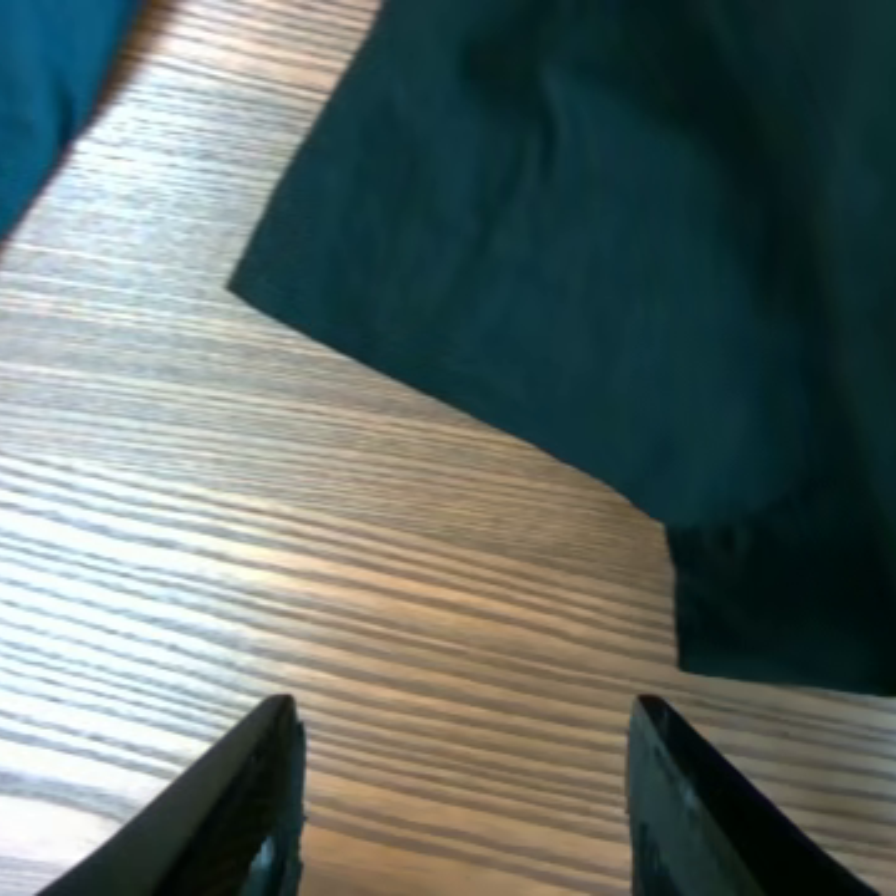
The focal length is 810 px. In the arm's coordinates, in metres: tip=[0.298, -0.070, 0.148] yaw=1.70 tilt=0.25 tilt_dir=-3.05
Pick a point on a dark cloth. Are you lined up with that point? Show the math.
Dark cloth: at (815, 252)
Going straight down, the gripper lands at: (462, 453)
Offset right in the image ~ 0.103 m
Offset up in the image ~ 0.063 m
Image right, in the arm's axes = (cos(yaw), sin(yaw)) = (cos(1.70), sin(1.70)) = (-0.129, 0.992)
Image up, in the arm's axes = (-sin(yaw), cos(yaw)) = (-0.992, -0.129)
Move = offset right * image right + offset up * image up = 0.103 * (-0.129, 0.992) + 0.063 * (-0.992, -0.129) = (-0.076, 0.094) m
Target = tip + move = (0.298, -0.070) + (-0.076, 0.094) = (0.222, 0.024) m
Distance to move = sqrt((-0.076)**2 + 0.094**2) = 0.121 m
Lined up (within 0.02 m)? 0.121 >= 0.02, so no
